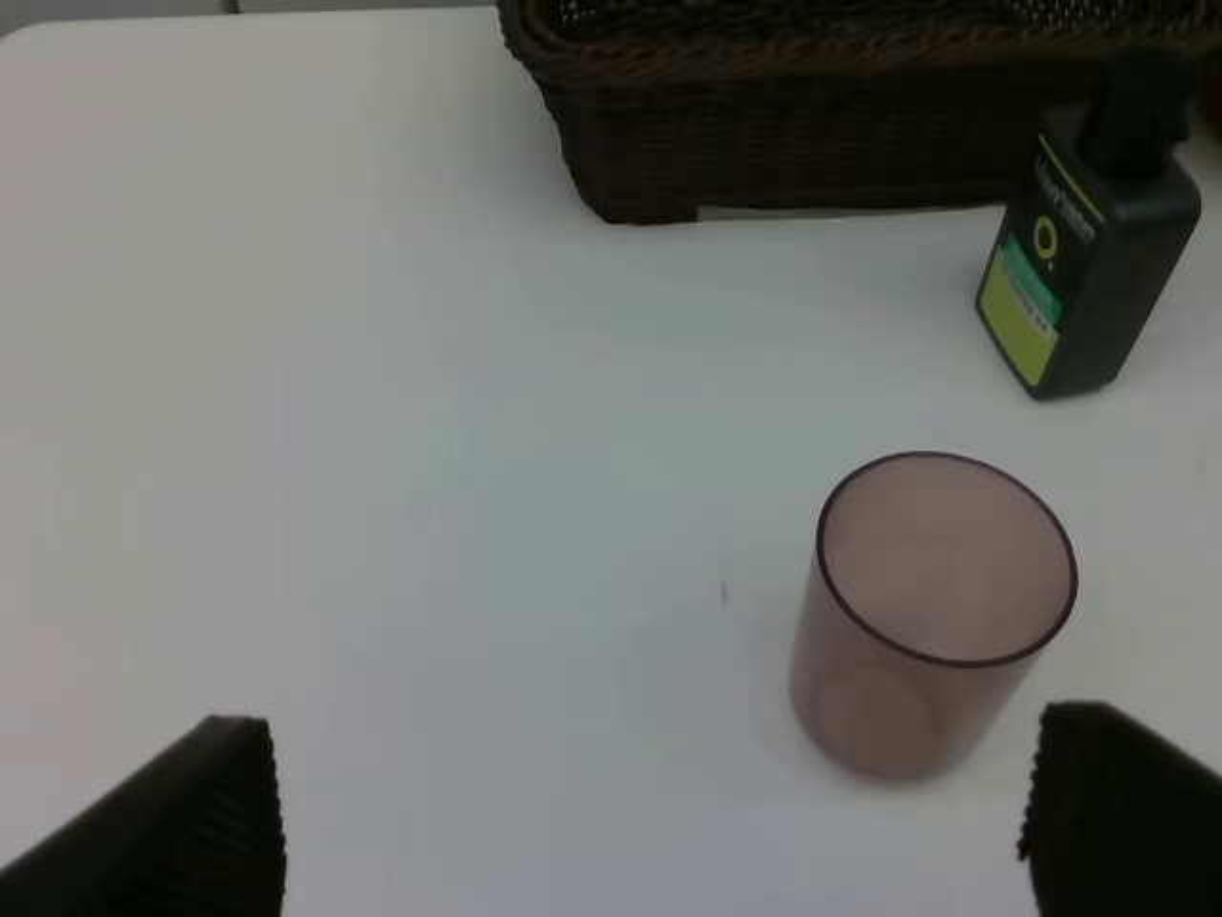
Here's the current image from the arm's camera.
Question: Would rotating the camera to the right push the mauve cup further from the centre of view?
Answer: no

Question: If this photo were rotated a quarter turn clockwise, which part would the mauve cup end up in, bottom or top?
Answer: bottom

Question: Cutting away the image from the bottom up, is the bottle at pixel 1104,211 gone before the mauve cup?
Answer: no

